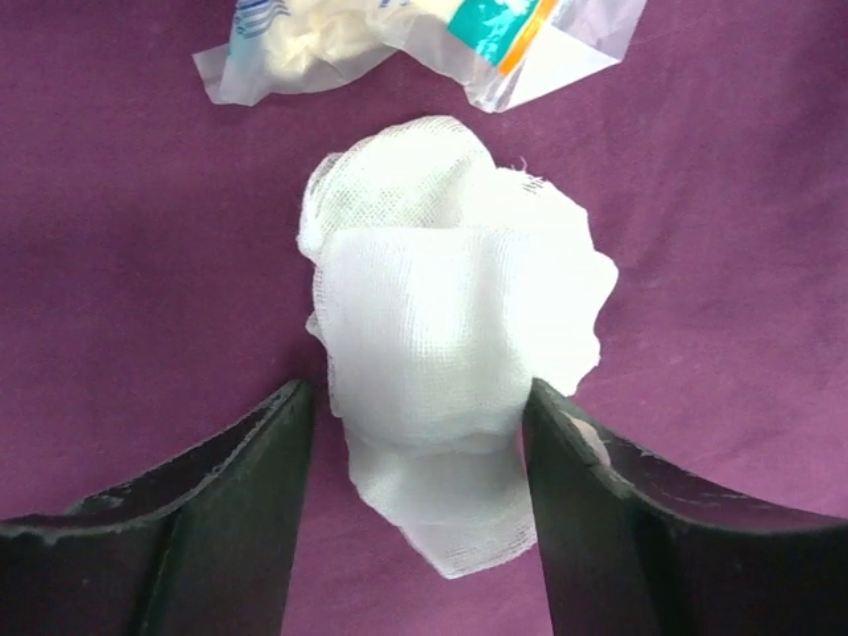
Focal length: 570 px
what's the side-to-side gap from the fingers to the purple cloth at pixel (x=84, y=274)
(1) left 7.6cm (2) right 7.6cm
1
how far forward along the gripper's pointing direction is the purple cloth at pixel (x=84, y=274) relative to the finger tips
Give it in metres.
0.012m
